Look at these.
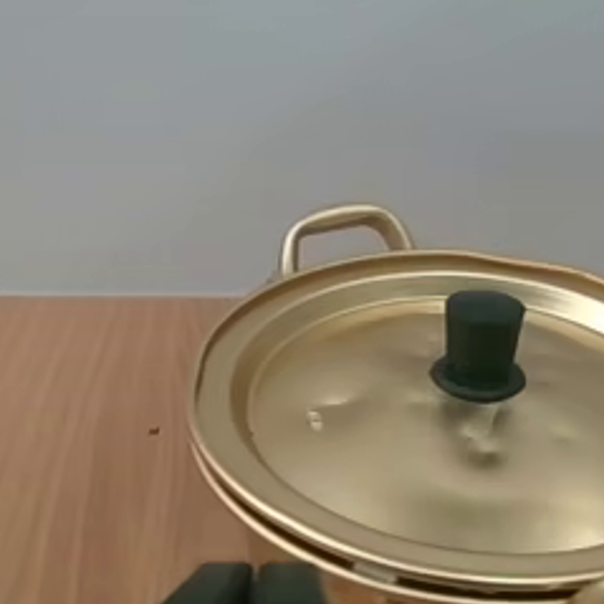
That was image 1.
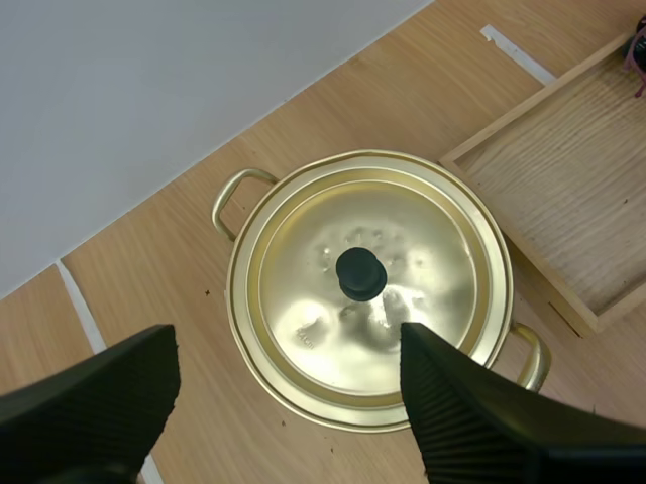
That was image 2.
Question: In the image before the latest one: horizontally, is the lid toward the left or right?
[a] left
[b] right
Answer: [b] right

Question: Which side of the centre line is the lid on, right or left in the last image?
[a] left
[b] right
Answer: [b] right

